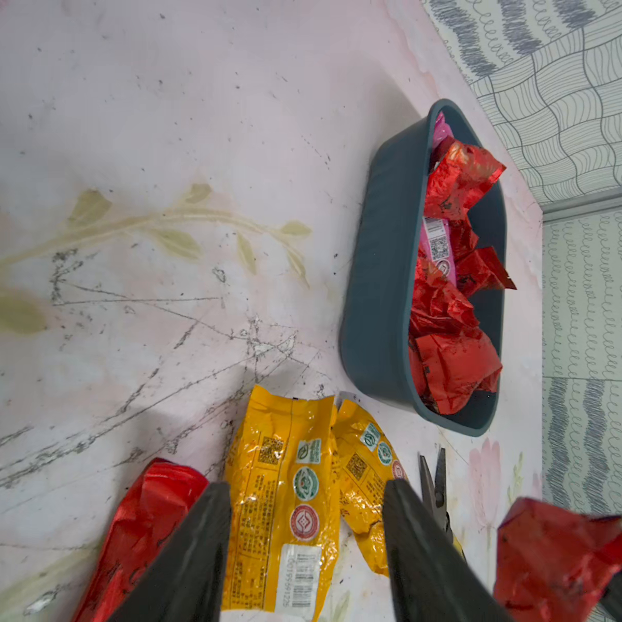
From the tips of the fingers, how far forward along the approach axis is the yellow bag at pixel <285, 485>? 6.4 cm
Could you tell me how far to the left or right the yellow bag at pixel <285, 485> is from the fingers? 1.2 cm left
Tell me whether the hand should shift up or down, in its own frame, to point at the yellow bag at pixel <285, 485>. down
